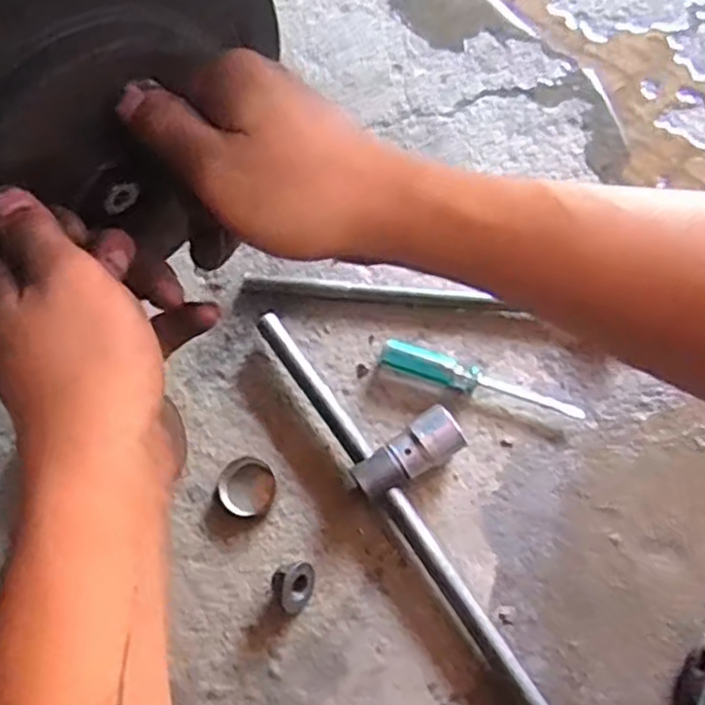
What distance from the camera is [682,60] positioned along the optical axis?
2.550 ft

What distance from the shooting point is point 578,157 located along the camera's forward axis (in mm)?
744

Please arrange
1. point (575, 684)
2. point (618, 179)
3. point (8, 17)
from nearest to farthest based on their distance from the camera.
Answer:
point (8, 17) → point (575, 684) → point (618, 179)

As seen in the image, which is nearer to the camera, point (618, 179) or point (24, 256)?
point (24, 256)

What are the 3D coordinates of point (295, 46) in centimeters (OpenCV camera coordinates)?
(-6.1, -32.7, 79.8)

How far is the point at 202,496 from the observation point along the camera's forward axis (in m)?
0.646

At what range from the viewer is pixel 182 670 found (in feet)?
1.992

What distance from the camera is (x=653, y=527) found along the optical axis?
638 millimetres

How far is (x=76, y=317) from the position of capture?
9.68 inches

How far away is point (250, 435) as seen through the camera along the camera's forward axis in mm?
669

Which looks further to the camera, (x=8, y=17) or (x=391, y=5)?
(x=391, y=5)

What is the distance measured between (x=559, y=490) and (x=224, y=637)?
310 mm

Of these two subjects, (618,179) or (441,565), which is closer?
(441,565)

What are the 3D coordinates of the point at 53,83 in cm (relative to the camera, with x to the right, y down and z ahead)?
(-11.3, -10.2, 28.4)

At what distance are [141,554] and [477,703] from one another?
1.462 ft

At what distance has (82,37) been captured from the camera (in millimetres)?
282

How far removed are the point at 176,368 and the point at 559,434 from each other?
0.351 m

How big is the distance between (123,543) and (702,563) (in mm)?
547

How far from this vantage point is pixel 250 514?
25.18 inches

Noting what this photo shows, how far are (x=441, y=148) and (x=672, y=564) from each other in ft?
1.443

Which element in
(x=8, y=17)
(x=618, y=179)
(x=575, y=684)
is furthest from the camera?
(x=618, y=179)

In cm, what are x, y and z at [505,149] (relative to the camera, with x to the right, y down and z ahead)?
(15.3, -20.3, 74.7)

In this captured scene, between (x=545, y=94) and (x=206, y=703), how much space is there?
652mm
